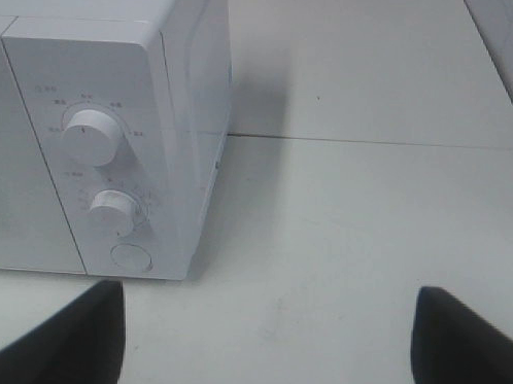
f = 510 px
Hey, is the round white timer knob at 92,137 within 20 cm of your fingertips right now? Format: JSON
Answer:
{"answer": false}
